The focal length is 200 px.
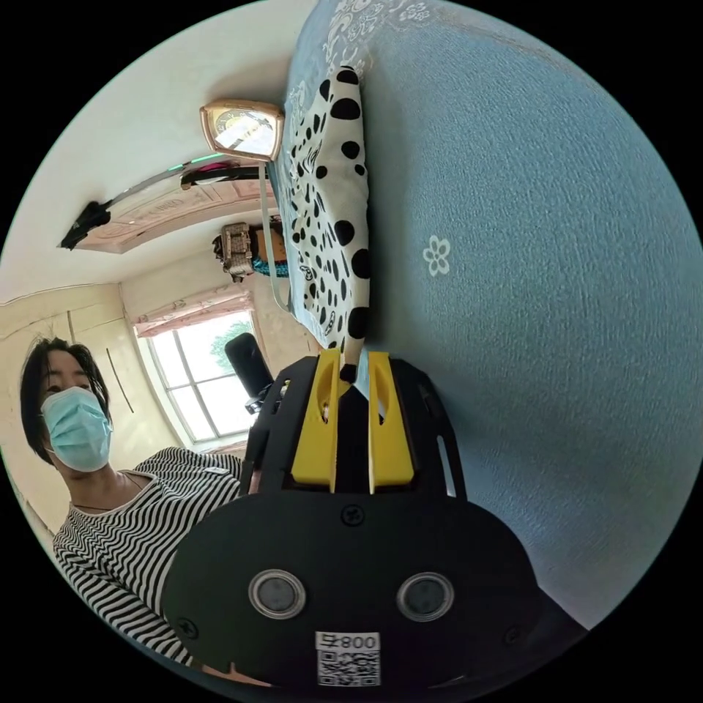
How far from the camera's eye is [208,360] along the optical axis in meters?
2.757

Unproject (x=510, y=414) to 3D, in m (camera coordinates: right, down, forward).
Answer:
(0.059, 0.022, 0.061)

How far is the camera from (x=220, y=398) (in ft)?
9.976

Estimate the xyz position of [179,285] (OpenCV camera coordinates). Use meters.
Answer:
(-2.314, -0.949, 2.076)

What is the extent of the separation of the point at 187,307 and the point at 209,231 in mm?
1155

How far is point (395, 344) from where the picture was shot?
135 millimetres

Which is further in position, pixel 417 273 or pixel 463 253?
pixel 417 273

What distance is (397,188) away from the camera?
91 mm

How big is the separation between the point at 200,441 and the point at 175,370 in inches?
59.07

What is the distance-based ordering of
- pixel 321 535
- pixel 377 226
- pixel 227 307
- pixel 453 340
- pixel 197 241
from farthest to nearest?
1. pixel 227 307
2. pixel 197 241
3. pixel 377 226
4. pixel 453 340
5. pixel 321 535

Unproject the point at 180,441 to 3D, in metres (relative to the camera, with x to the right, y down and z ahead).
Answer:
(-3.081, 1.512, 2.722)

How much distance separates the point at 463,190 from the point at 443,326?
0.060 meters

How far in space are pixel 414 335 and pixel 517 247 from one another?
71 mm

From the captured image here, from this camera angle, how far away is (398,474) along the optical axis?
0.197ft

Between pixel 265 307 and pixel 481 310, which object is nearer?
pixel 481 310

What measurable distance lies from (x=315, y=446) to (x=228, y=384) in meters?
3.582

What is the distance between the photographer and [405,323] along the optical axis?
11.9cm

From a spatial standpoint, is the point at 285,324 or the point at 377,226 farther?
the point at 285,324

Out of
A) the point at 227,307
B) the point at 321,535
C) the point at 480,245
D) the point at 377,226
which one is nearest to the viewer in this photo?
the point at 321,535

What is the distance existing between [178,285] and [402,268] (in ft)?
10.503

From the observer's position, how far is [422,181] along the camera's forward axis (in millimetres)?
74

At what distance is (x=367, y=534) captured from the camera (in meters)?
0.040

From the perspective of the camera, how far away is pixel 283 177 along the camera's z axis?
0.558m
